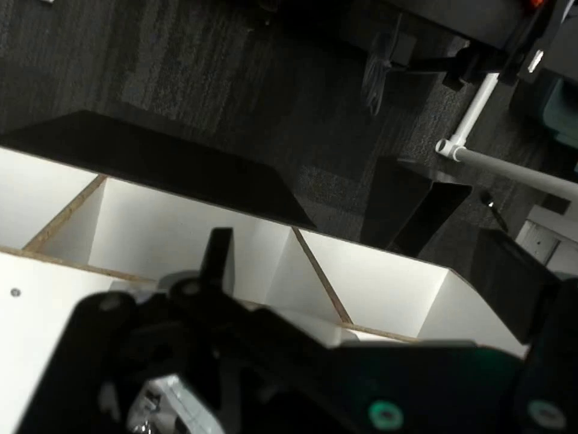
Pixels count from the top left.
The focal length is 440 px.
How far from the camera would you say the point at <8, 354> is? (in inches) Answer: 14.8 inches
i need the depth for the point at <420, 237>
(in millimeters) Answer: 1113 millimeters
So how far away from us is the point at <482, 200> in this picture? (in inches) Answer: 52.0 inches
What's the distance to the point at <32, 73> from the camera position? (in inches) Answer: 39.7 inches
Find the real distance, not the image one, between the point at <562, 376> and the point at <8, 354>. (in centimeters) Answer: 42.6 centimeters
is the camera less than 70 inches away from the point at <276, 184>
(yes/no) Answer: yes
